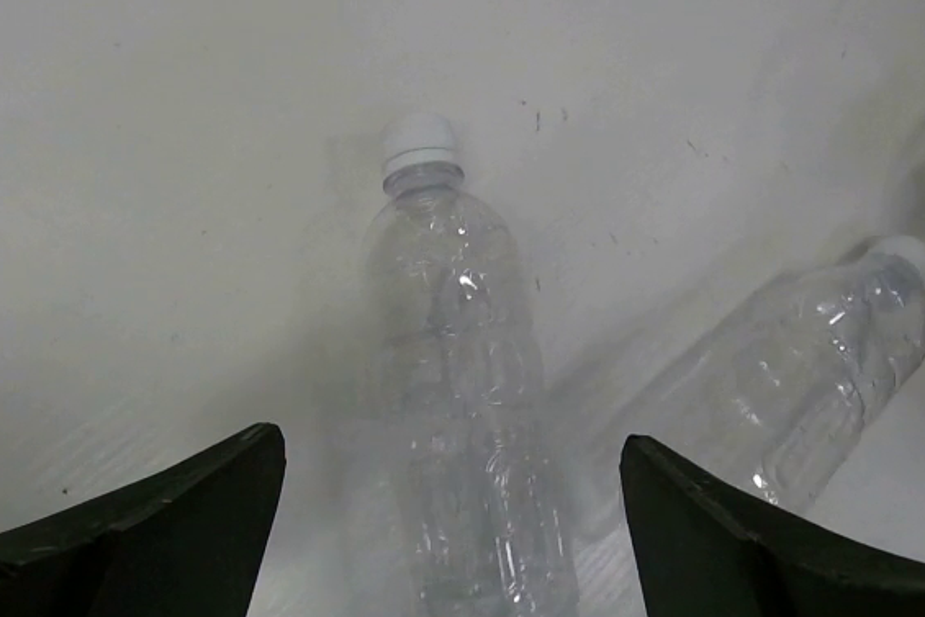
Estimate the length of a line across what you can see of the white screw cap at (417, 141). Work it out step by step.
Physical size ≈ 2.8 cm
Opposite edges: (383, 149), (452, 134)
Size in pixels = sqrt((452 - 383)^2 + (149 - 134)^2) = 71 px
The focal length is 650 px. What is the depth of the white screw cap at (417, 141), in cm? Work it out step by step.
Distance = focal length * physical size / size in pixels = 650 * 2.8 / 71 = 25.6 cm
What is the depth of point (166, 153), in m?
0.262
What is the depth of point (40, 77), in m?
0.253
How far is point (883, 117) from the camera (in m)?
0.364
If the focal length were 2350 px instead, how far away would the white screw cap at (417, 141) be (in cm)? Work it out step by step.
Distance = focal length * physical size / size in pixels = 2350 * 2.8 / 71 = 92.7 cm
